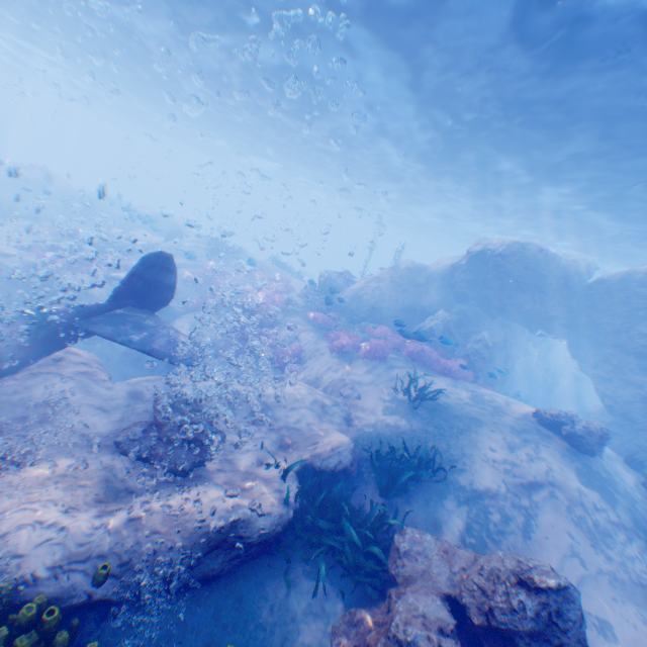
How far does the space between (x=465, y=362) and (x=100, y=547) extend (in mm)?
13106

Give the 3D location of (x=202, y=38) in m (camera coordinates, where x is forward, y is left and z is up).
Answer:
(16.33, 6.10, 14.36)

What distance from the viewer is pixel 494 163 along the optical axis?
17969mm

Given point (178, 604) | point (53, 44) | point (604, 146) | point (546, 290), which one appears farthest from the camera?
point (53, 44)

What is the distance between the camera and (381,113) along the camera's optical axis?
17.1m

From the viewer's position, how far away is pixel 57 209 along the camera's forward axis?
1006 inches

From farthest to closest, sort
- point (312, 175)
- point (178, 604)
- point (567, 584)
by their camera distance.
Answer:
point (312, 175)
point (178, 604)
point (567, 584)

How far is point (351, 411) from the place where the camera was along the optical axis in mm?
10188

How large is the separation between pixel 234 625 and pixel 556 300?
1796cm

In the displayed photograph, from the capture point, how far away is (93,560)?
3965mm

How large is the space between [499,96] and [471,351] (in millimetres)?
10291

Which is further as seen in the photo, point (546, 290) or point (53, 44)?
point (53, 44)

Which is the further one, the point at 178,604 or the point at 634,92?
the point at 634,92

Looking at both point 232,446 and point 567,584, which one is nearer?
point 567,584

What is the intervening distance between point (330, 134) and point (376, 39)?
38.3ft

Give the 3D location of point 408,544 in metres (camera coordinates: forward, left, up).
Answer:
(5.51, -1.46, -3.76)

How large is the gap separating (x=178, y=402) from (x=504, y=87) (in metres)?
14.9

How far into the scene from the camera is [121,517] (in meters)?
4.35

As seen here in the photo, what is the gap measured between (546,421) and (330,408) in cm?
703

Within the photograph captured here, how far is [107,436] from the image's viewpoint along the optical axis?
5.98m

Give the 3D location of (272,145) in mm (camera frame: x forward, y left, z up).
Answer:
(31328, 4944, 17279)

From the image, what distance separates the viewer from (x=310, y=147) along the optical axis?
27453 mm

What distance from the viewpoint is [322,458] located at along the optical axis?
725 centimetres
